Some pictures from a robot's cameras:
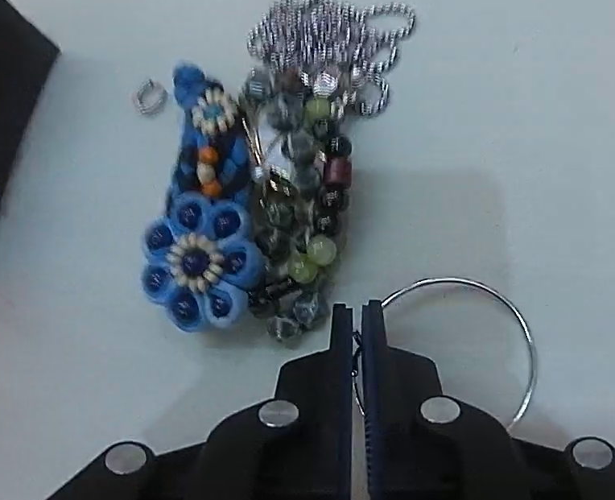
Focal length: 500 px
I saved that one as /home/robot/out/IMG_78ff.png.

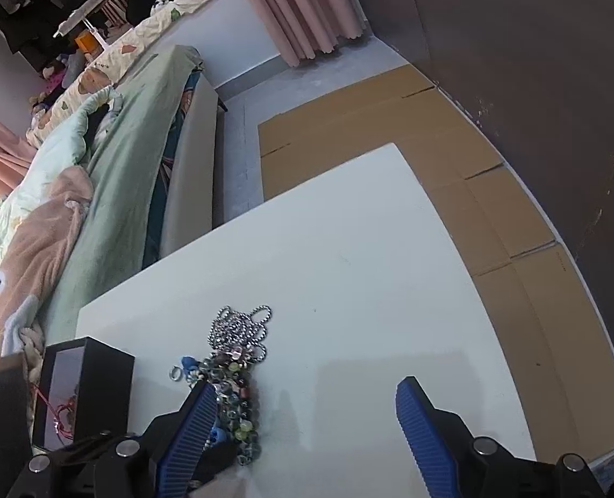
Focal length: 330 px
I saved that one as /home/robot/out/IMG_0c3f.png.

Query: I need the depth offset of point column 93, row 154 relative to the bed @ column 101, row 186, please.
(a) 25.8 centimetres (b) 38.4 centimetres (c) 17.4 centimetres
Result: (c) 17.4 centimetres
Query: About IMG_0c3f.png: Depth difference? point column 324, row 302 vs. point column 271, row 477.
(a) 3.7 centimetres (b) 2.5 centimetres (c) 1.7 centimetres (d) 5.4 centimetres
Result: (d) 5.4 centimetres
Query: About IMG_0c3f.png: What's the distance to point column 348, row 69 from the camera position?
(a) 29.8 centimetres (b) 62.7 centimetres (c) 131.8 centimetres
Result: (c) 131.8 centimetres
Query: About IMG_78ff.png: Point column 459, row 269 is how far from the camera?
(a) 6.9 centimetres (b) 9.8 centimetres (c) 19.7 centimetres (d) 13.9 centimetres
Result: (d) 13.9 centimetres
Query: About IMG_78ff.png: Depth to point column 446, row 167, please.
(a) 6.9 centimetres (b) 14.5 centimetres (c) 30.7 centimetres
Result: (b) 14.5 centimetres
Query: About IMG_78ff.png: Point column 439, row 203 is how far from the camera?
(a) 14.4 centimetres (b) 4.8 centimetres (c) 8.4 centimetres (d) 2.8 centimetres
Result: (a) 14.4 centimetres
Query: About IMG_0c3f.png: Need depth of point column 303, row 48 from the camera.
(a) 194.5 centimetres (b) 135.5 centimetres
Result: (b) 135.5 centimetres
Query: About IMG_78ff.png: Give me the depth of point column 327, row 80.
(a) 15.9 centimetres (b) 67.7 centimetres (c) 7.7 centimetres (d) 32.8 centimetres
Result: (a) 15.9 centimetres
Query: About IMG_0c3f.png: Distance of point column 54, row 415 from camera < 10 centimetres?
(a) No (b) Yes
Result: (a) No
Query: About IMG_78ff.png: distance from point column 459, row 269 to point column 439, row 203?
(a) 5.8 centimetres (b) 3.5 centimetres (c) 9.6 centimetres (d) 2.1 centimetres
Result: (d) 2.1 centimetres
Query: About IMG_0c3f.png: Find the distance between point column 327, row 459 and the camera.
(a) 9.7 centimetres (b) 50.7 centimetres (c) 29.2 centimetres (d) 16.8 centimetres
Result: (d) 16.8 centimetres
